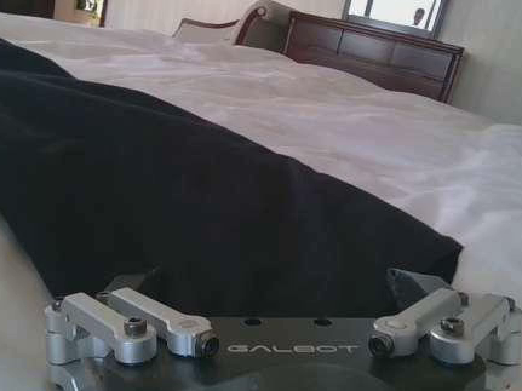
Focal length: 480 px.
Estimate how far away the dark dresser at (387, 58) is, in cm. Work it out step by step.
Real span ≈ 112.5 cm
Opposite edges: (287, 35), (456, 75)
Apparent span = √((456 − 287)² + (75 − 35)²) = 174 px
Distance from the camera = focal length × real span / apparent span = 480 × 112.5 / 174 = 310.3 cm
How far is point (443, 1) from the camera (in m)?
3.193
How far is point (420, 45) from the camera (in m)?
2.886
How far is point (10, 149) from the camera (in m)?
0.257
